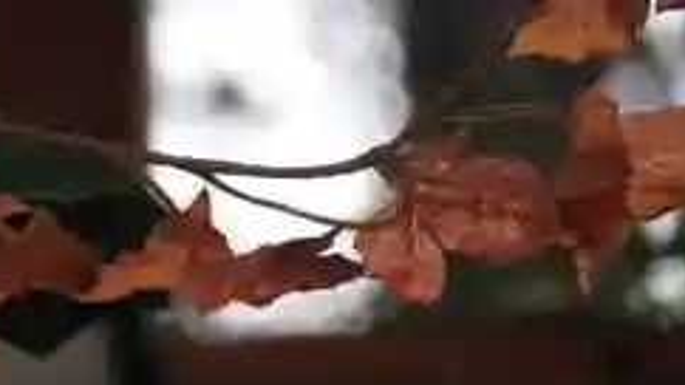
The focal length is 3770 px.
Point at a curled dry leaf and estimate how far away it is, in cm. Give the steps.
Position in the image: (219, 267)
Edge pixels: (103, 267), (360, 270)
Apparent size = √((360 − 103)² + (270 − 267)²) = 257 px
Physical size ≈ 8.0 cm
Depth = focal length × physical size / apparent size = 3770 × 8.0 / 257 = 117.4 cm
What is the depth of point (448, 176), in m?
1.155
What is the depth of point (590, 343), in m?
1.576
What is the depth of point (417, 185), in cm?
115.6
